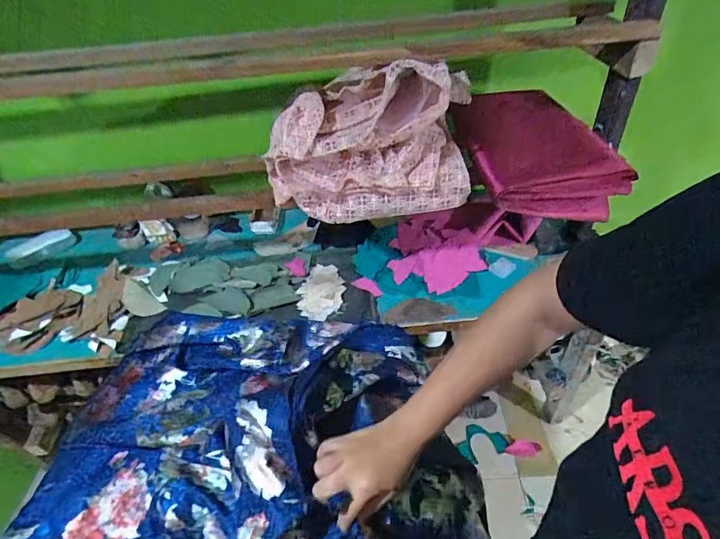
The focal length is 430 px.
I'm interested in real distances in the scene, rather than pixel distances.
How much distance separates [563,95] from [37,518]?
1.24 metres

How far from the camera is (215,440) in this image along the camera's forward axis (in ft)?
1.76

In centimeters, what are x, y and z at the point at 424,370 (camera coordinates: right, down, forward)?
(10.1, 15.7, 65.4)

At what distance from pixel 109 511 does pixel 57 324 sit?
0.53 meters

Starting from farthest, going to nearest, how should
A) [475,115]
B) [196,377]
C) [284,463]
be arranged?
[475,115] → [196,377] → [284,463]

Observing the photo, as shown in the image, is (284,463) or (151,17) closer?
(284,463)

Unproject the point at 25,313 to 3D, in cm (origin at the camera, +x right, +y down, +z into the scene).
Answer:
(-72.6, 9.7, 94.7)

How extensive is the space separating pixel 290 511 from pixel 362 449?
0.10 m

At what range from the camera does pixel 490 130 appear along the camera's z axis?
0.89 meters

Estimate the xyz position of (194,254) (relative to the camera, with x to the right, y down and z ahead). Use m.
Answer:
(-0.404, -0.036, 1.056)

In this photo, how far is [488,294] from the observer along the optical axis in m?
0.89

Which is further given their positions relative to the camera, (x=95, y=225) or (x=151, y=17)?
(x=95, y=225)

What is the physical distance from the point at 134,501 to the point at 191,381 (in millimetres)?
168

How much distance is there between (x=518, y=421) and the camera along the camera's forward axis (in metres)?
1.28

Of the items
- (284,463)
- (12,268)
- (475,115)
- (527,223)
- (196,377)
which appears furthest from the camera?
(12,268)

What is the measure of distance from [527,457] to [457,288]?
0.66m

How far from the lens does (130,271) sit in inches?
38.77

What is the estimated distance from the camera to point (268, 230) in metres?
1.10

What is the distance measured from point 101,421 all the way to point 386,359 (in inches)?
16.95

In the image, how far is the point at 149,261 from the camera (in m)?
1.05

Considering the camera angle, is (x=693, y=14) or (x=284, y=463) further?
(x=693, y=14)

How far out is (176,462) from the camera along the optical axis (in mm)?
541

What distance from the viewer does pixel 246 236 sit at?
3.728 feet
